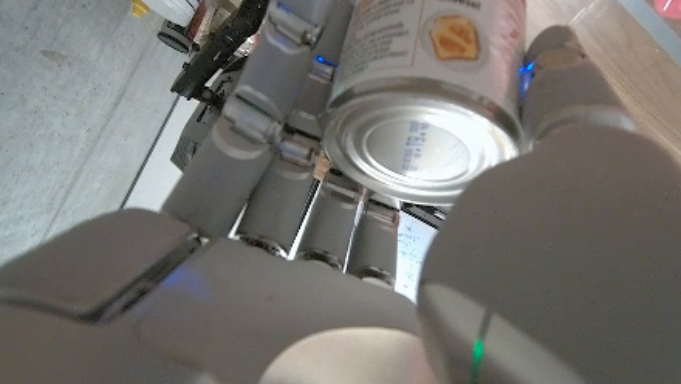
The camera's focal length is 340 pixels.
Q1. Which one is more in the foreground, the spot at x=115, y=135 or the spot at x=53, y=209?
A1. the spot at x=53, y=209

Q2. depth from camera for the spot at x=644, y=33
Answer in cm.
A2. around 32 cm

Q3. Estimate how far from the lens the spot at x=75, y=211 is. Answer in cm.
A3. around 143 cm

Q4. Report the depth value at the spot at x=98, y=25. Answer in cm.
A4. around 96 cm

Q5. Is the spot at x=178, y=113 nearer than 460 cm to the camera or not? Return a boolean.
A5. true

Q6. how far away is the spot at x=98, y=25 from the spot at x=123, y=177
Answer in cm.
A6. around 103 cm

